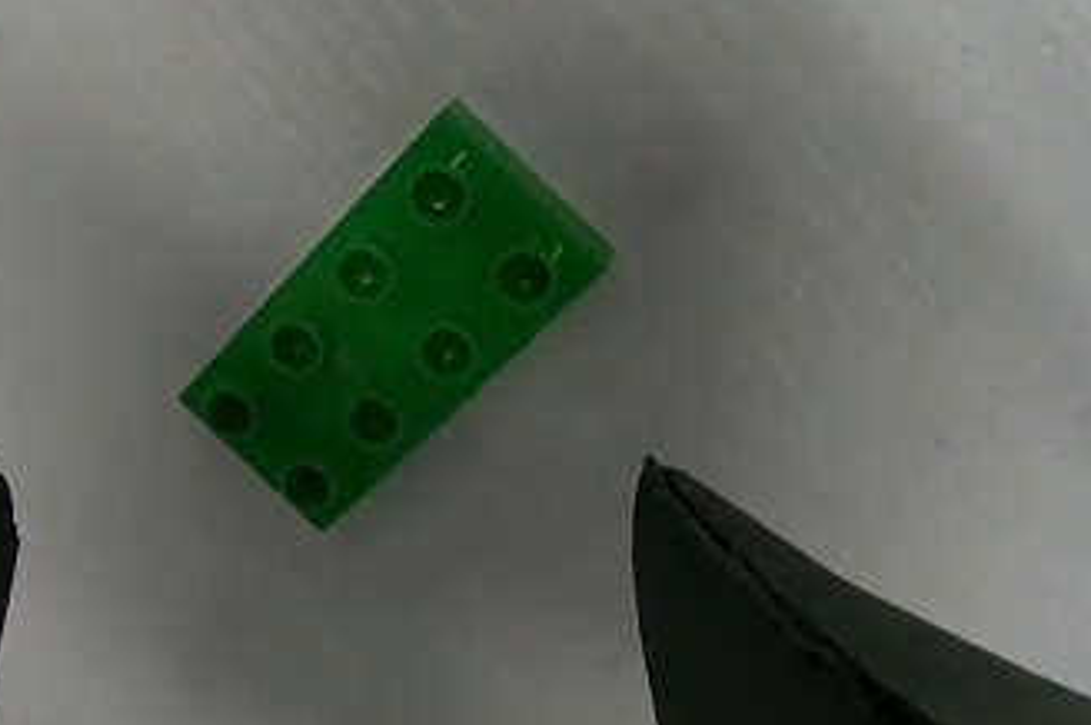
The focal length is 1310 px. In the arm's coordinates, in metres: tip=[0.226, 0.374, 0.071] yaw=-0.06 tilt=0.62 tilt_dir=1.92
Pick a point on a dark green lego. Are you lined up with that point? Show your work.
Dark green lego: at (454, 264)
Where the gripper would land, going straight down: (412, 377)
Gap right in the image ≈ 0.005 m
Gap up in the image ≈ 0.016 m
Image right, in the arm's axes = (cos(yaw), sin(yaw)) = (cos(-0.06), sin(-0.06)) = (0.998, -0.060)
Image up, in the arm's axes = (-sin(yaw), cos(yaw)) = (0.060, 0.998)
Move = gap right * image right + gap up * image up = 0.005 * (0.998, -0.060) + 0.016 * (0.060, 0.998) = (0.006, 0.016) m
Target = tip + move = (0.226, 0.374) + (0.006, 0.016) = (0.232, 0.390) m
Length of the move = sqrt(0.006^2 + 0.016^2) = 0.017 m
Lined up (within 0.02 m)? 0.017 < 0.02, so yes
